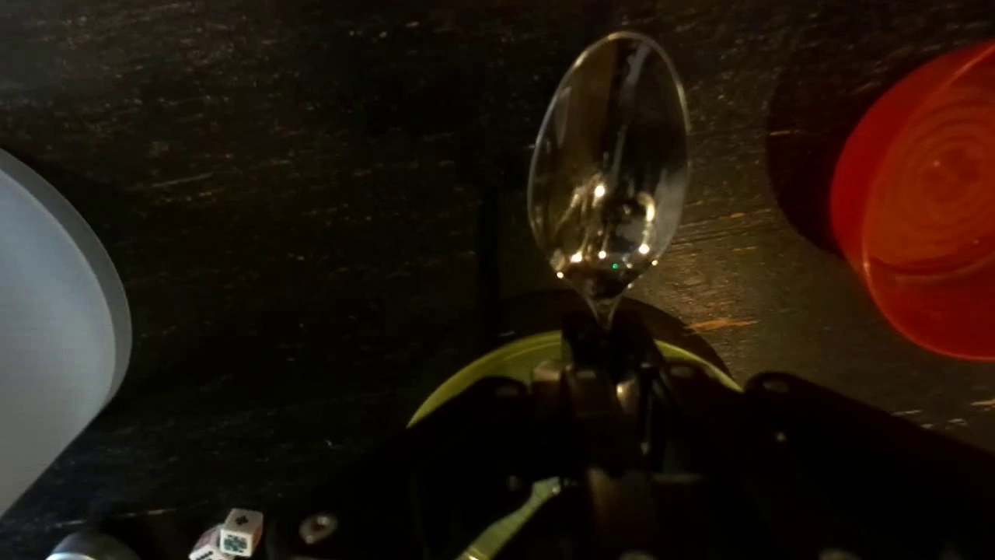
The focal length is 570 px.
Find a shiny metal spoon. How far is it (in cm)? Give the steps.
Position in the image: (609, 172)
Opposite edges: (532, 161), (684, 195)
Size in the image = sqrt((684 - 532)^2 + (195 - 161)^2) = 156 px
Physical size: about 4.2 cm
Depth = focal length * physical size / size in the image = 570 * 4.2 / 156 = 15.3 cm
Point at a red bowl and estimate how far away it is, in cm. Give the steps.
Position in the image: (913, 180)
Opposite edges: (912, 72), (912, 341)
Size in the image = 341 - 72 = 269 px
Physical size: about 9.8 cm
Depth = focal length * physical size / size in the image = 570 * 9.8 / 269 = 20.8 cm
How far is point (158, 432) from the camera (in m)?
0.288
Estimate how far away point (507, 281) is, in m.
0.254
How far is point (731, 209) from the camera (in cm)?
24.0
